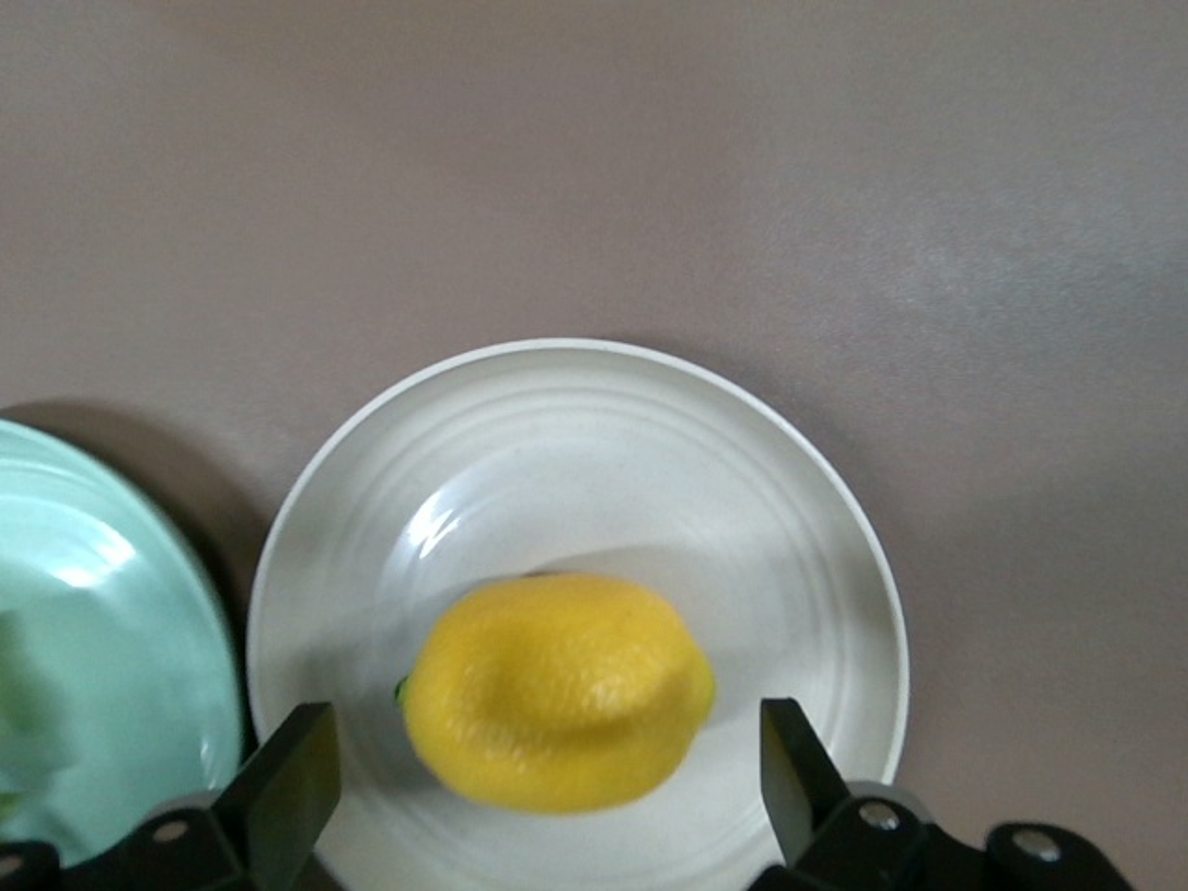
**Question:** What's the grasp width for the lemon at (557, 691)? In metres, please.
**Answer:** 0.060 metres

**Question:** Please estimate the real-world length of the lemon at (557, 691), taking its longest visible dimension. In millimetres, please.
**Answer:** 86 millimetres

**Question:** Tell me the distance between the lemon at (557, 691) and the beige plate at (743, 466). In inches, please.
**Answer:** 3.3 inches

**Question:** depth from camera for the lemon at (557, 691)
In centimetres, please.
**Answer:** 17.2 centimetres

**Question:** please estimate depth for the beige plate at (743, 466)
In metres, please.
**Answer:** 0.211 metres

